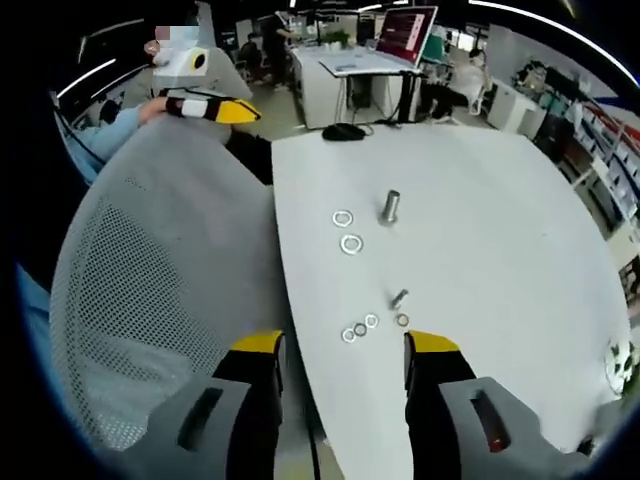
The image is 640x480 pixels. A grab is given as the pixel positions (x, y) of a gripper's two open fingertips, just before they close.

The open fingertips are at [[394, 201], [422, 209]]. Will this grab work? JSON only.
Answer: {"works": false, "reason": "finger_hits_object"}

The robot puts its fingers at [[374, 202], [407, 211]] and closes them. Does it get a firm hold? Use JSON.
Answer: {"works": true}

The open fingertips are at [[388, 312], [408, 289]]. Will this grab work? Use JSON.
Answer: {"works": true}

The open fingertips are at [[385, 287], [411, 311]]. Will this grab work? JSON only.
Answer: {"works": true}

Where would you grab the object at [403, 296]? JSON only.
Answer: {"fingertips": [[395, 284], [400, 317]]}

